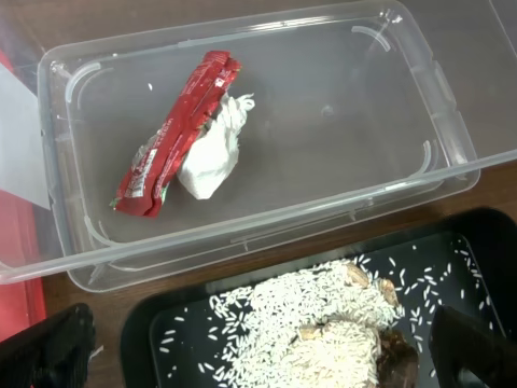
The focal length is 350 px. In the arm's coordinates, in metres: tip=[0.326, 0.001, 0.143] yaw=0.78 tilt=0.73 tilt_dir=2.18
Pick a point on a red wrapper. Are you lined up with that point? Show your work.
Red wrapper: at (158, 160)
Going straight down, the gripper lands at: (229, 307)
Error right in the image ≈ -0.049 m
Error up in the image ≈ 0.086 m
Image right, in the arm's axes = (cos(yaw), sin(yaw)) = (cos(0.78), sin(0.78)) = (0.711, 0.703)
Image up, in the arm's axes = (-sin(yaw), cos(yaw)) = (-0.703, 0.711)
Move = error right * image right + error up * image up = -0.049 * (0.711, 0.703) + 0.086 * (-0.703, 0.711) = (-0.095, 0.027) m
New position = tip + move = (0.326, 0.001) + (-0.095, 0.027) = (0.231, 0.028) m
Distance to move = sqrt((-0.095)^2 + 0.027^2) = 0.099 m
Lined up (within 0.02 m)? 0.099 >= 0.02, so no
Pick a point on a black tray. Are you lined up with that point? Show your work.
Black tray: at (476, 238)
Going straight down, the gripper lands at: (229, 307)
Error right in the image ≈ 0.184 m
Error up in the image ≈ 0.050 m
Image right, in the arm's axes = (cos(yaw), sin(yaw)) = (cos(0.78), sin(0.78)) = (0.711, 0.703)
Image up, in the arm's axes = (-sin(yaw), cos(yaw)) = (-0.703, 0.711)
Move = error right * image right + error up * image up = 0.184 * (0.711, 0.703) + 0.050 * (-0.703, 0.711) = (0.096, 0.165) m
New position = tip + move = (0.326, 0.001) + (0.096, 0.165) = (0.422, 0.166) m
Distance to move = sqrt(0.096^2 + 0.165^2) = 0.191 m
Lined up (within 0.02 m)? 0.191 >= 0.02, so no
